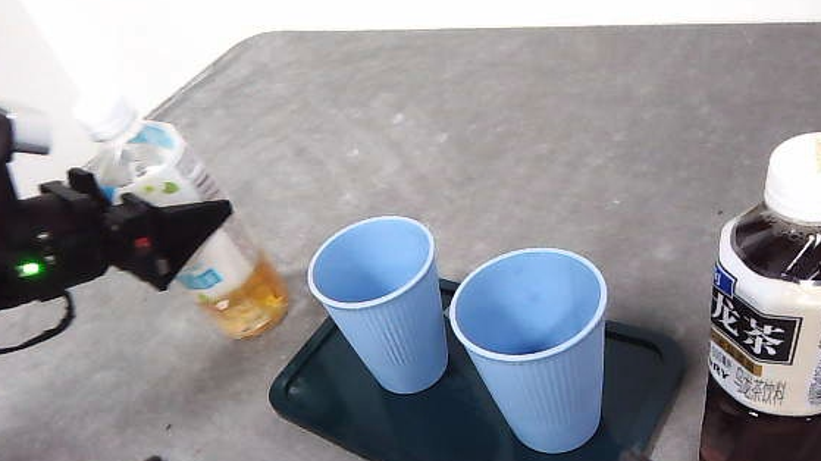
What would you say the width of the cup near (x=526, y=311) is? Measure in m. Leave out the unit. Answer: 0.073
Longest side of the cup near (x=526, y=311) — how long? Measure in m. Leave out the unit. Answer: 0.116
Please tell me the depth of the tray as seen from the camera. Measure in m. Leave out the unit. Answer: 0.438
